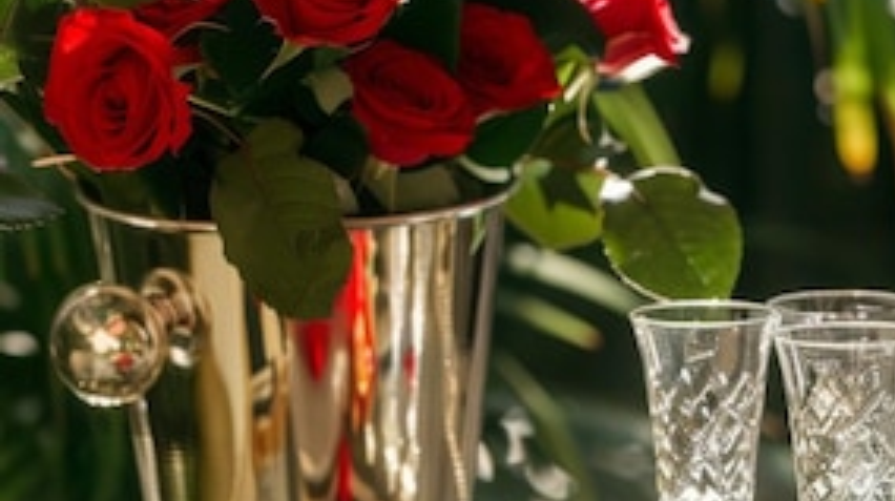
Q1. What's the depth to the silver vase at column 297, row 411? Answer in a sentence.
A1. From the lens, the silver vase at column 297, row 411 is about 2.19 meters away.

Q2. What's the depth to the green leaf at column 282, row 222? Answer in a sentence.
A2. From the lens, the green leaf at column 282, row 222 is about 2.11 meters away.

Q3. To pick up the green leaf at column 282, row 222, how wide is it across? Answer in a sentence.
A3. The green leaf at column 282, row 222 measures 0.05 meters across.

